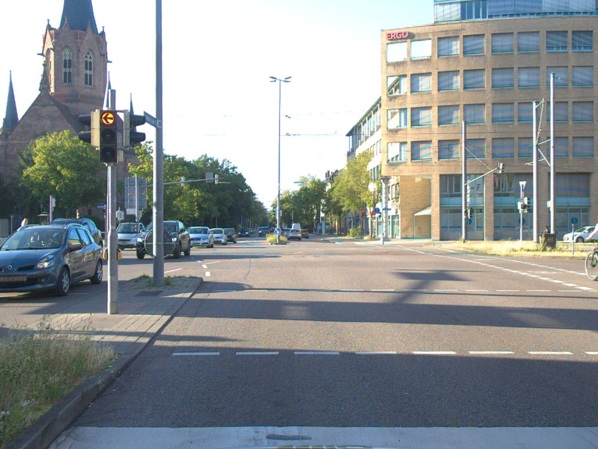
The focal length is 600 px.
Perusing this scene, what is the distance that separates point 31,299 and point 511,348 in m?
9.50

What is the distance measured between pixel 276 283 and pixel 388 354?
311 inches

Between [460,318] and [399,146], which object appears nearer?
[460,318]

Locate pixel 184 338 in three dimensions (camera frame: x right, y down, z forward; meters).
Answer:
(-1.50, 1.43, 7.94)

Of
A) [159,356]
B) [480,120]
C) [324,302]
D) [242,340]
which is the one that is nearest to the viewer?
[159,356]

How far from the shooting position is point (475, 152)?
211 feet

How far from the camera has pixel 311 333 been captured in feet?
27.4

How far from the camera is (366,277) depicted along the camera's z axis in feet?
52.3

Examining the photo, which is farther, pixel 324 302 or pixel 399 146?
pixel 399 146

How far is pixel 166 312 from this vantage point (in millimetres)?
9914

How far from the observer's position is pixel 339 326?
28.7 ft

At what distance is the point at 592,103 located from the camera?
208ft

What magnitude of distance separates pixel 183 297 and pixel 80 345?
19.1 ft

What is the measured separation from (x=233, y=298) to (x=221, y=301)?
1.21 ft

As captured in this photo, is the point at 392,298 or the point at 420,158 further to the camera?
the point at 420,158

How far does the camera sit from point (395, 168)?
6659 centimetres

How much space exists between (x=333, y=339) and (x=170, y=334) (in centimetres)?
224

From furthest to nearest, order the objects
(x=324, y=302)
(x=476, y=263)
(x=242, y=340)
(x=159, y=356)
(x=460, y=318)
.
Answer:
(x=476, y=263) → (x=324, y=302) → (x=460, y=318) → (x=242, y=340) → (x=159, y=356)

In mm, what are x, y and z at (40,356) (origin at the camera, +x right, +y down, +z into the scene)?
(-2501, 1212, 5821)

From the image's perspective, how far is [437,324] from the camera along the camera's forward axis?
29.5 feet

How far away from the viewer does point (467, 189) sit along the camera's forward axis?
201 feet

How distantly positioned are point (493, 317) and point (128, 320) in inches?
225

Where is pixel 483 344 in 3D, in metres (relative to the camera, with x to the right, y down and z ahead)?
(2.29, 1.42, 7.51)
